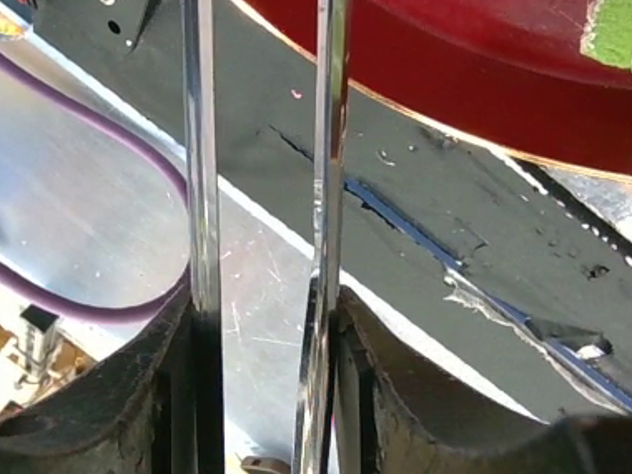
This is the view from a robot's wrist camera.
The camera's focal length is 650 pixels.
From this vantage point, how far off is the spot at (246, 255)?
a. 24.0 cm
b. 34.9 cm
b. 34.9 cm
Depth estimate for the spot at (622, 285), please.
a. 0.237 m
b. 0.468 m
a. 0.237 m
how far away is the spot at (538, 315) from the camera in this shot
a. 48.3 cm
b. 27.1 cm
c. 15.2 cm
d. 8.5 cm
b. 27.1 cm
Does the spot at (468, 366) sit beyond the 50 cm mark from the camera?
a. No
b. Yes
a. No
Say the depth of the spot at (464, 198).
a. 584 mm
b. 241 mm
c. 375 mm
b. 241 mm
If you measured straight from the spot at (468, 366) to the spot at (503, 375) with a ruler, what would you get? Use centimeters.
1.7 cm
